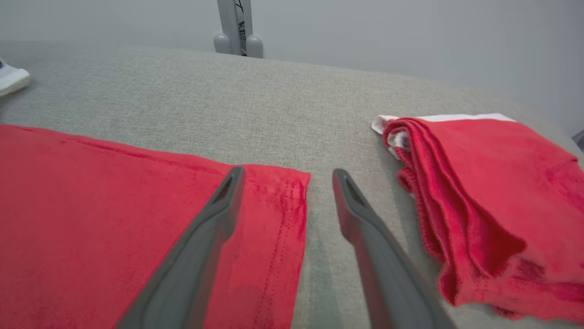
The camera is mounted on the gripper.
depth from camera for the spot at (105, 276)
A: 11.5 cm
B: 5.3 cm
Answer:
A
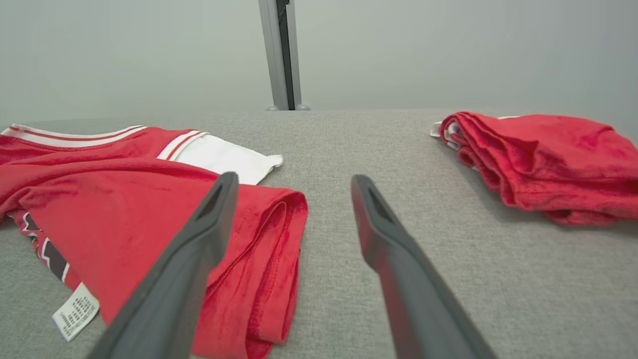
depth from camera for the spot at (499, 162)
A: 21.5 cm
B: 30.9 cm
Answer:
A
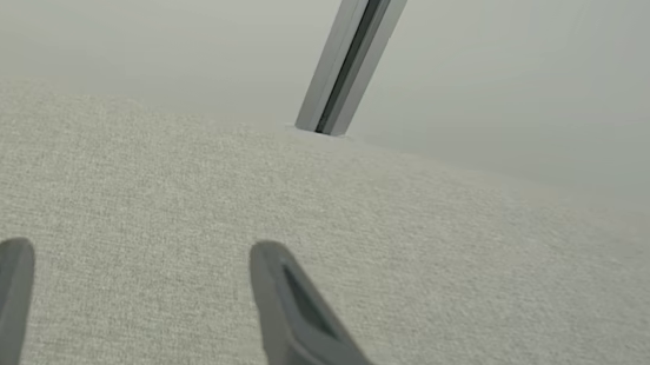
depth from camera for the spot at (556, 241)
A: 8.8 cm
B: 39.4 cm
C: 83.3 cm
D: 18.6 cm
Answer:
B
